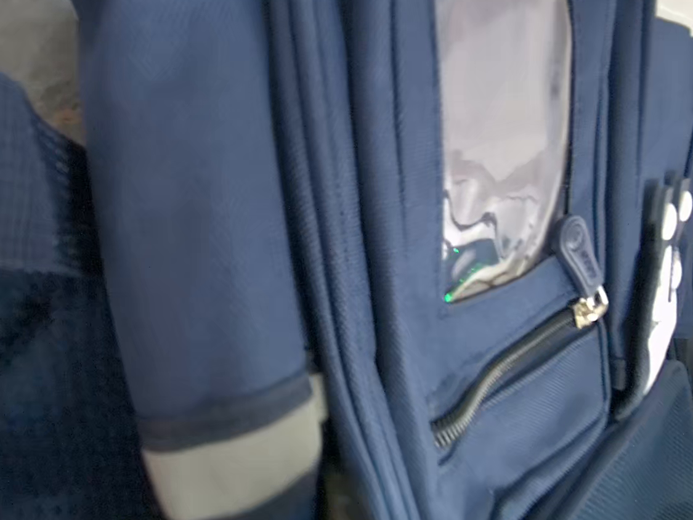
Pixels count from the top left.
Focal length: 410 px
Input: Depth estimate for the spot at (x=366, y=405), please. Report lengths in metres. A rough figure will do.
Output: ~0.09 m.
Input: Depth estimate for the spot at (x=398, y=509), please. Report lengths in metres. A rough figure will do.
Output: ~0.10 m.
Input: Depth estimate for the spot at (x=314, y=343), please. Report lengths in metres. A rough figure will do.
Output: ~0.08 m.
Input: Depth estimate for the spot at (x=634, y=408), please. Report lengths in metres. A rough figure will do.
Output: ~0.21 m.
Input: Depth estimate for the spot at (x=427, y=498), please. Report lengths in metres. A rough figure will do.
Output: ~0.11 m.
